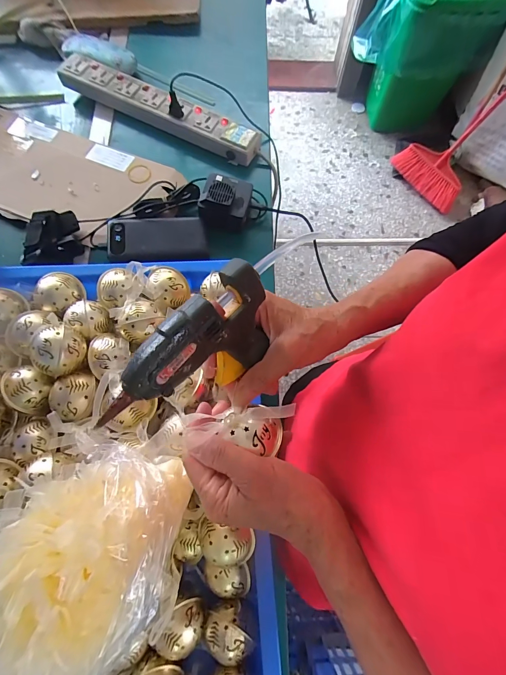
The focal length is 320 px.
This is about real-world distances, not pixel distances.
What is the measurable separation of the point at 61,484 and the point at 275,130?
1813 mm

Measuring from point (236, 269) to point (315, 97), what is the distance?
1911 millimetres

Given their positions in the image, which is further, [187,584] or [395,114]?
[395,114]

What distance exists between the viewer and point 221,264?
0.437 m

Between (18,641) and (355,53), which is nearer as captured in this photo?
(18,641)

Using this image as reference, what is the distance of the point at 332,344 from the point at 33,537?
256 millimetres

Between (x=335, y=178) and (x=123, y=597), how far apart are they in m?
1.663

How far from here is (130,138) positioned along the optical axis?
591mm

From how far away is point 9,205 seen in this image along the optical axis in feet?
1.740

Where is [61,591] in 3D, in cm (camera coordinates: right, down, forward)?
(-12.3, 16.3, 20.4)

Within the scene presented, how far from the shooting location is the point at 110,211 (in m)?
0.535

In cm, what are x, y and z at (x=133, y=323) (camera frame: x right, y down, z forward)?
(-13.6, -1.6, 36.4)

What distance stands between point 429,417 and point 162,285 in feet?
1.044

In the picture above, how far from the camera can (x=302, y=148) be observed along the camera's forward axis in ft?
5.141

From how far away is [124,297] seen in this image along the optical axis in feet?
1.278

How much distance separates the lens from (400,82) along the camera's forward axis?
1333 mm

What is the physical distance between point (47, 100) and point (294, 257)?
957mm

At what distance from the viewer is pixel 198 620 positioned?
33.5 cm

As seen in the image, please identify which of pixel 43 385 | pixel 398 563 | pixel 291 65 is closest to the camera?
pixel 398 563

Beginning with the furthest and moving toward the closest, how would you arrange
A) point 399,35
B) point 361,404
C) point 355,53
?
point 355,53, point 399,35, point 361,404

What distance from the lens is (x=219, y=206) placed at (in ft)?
1.625

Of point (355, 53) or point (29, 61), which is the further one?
point (355, 53)

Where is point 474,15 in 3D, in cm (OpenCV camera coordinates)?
(75.3, -109.4, 108.5)
